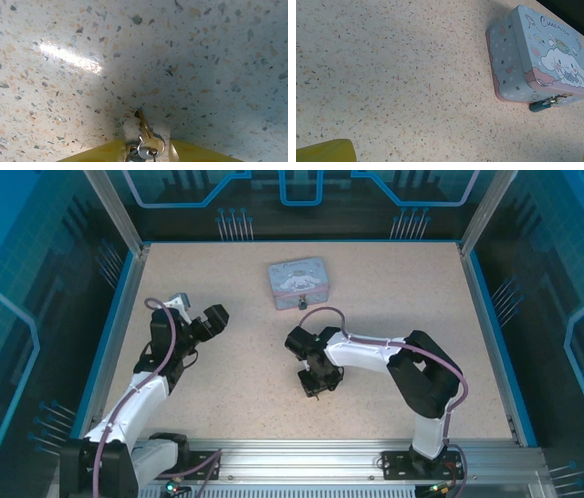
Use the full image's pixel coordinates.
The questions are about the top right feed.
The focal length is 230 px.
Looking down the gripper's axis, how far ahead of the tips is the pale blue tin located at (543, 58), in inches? 8.9in
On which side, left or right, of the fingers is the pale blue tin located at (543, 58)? Right
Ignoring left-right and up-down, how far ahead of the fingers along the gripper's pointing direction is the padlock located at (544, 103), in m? 0.231m
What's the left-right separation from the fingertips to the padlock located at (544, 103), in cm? Right by 11.8cm
